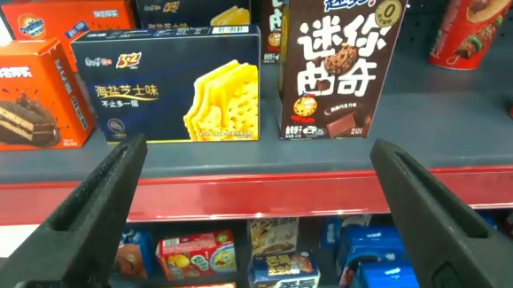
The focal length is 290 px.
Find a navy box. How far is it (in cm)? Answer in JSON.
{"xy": [171, 78], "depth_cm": 25.9}
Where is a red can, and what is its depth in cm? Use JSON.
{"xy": [472, 20], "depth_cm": 38.2}
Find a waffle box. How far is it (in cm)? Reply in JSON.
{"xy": [19, 109], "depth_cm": 28.1}
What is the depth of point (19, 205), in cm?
28.2
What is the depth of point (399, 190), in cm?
10.5
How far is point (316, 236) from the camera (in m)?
0.66
